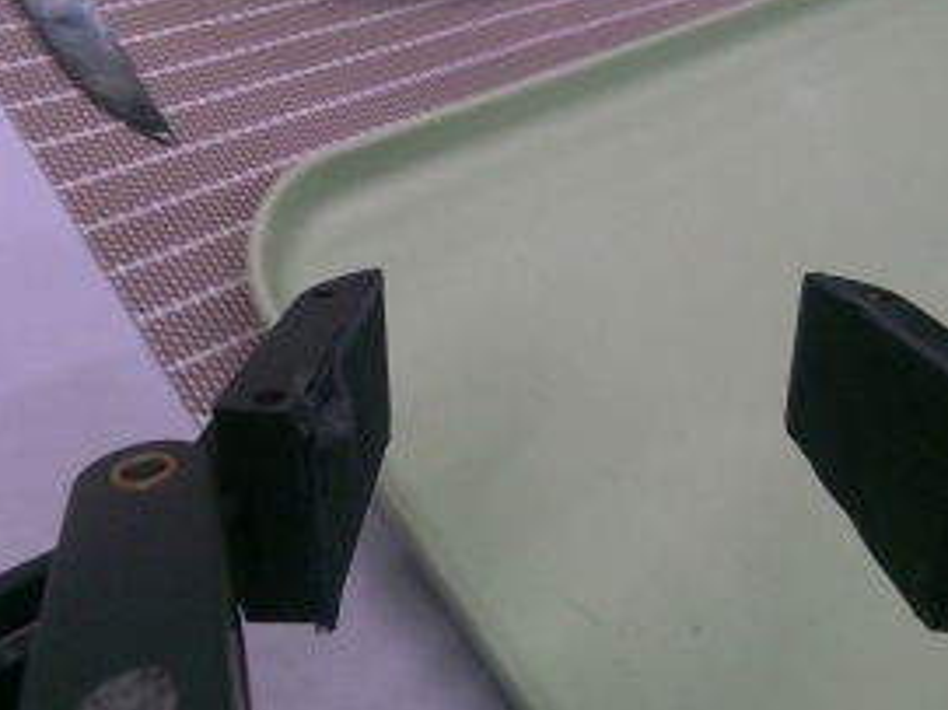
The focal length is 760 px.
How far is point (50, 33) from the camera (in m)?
0.184
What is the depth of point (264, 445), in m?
0.070
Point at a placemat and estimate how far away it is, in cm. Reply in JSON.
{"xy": [320, 15], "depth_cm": 21.4}
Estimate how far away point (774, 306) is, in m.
0.198
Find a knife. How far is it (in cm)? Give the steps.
Pixel: (64, 12)
Edges: (42, 37), (96, 4)
Span in the image = √((96 − 42)² + (37 − 4)²) = 63 px
Real span ≈ 1.6 cm
Distance = focal length × real span ÷ span in the image = 760 × 1.6 ÷ 63 = 19.3 cm
